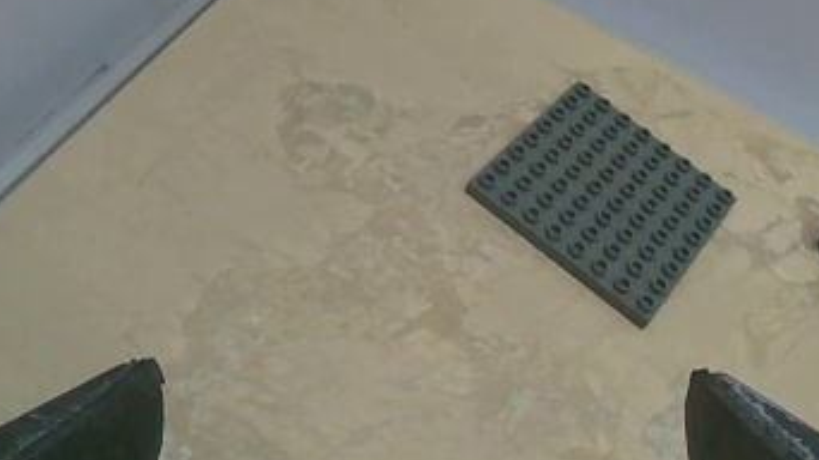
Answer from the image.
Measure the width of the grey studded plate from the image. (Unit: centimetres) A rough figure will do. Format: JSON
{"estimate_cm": 12}
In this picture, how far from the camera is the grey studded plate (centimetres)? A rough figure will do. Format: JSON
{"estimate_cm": 56}
